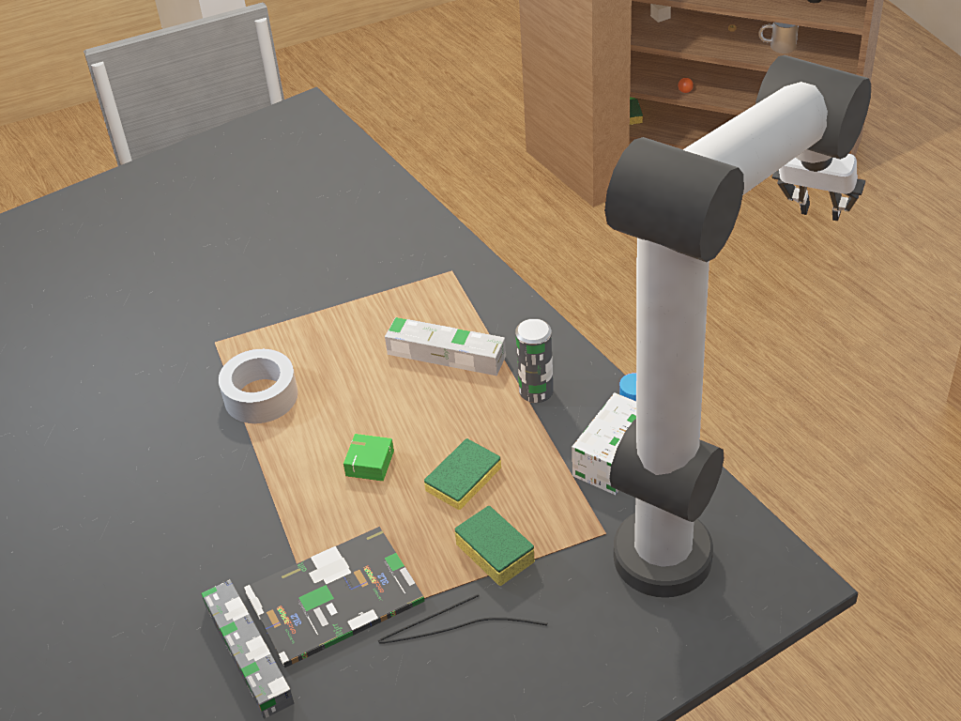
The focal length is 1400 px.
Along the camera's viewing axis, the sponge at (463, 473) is 2.03 meters out.
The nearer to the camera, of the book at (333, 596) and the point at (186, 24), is the book at (333, 596).
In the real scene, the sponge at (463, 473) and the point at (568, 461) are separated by 0.16 meters, point to point.
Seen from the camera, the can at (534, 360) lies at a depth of 2.08 meters.
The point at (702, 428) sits 3.33 meters from the camera.
